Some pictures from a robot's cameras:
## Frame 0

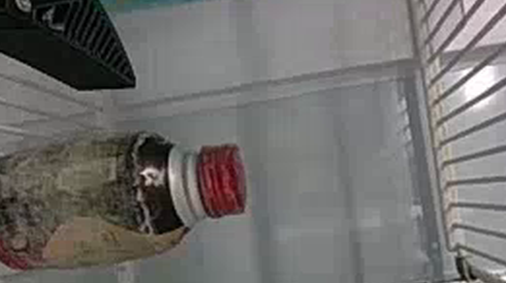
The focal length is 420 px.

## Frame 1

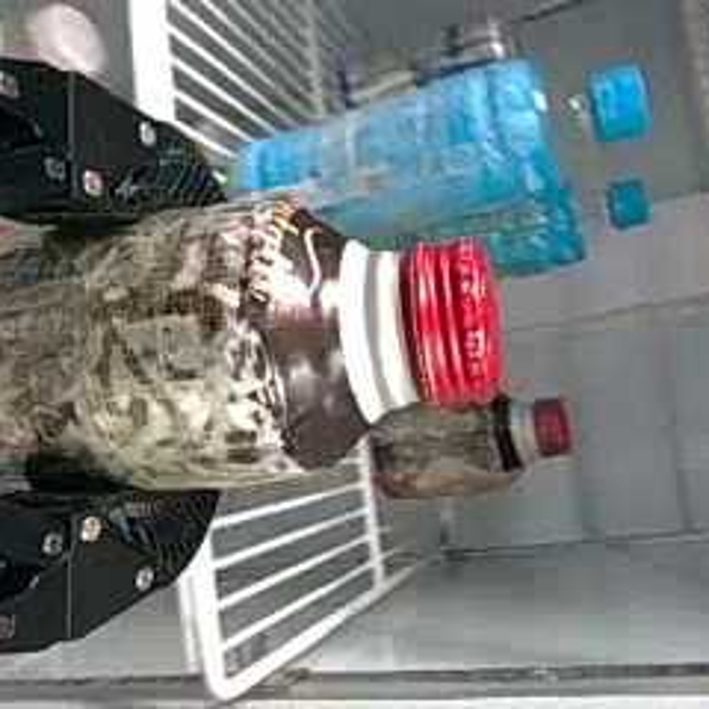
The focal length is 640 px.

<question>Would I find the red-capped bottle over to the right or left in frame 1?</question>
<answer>right</answer>
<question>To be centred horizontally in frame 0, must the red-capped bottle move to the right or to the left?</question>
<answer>right</answer>
